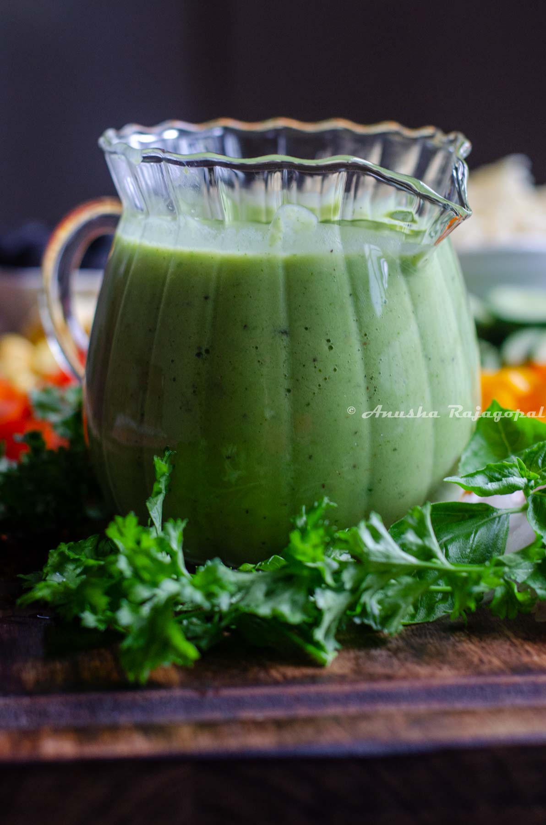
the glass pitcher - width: 12.4cm
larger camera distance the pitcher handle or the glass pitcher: the pitcher handle
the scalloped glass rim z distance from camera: 33.9cm
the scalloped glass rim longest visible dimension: 10.2cm
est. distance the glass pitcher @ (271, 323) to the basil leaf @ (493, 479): 7.3cm
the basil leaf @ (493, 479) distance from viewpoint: 34.7cm
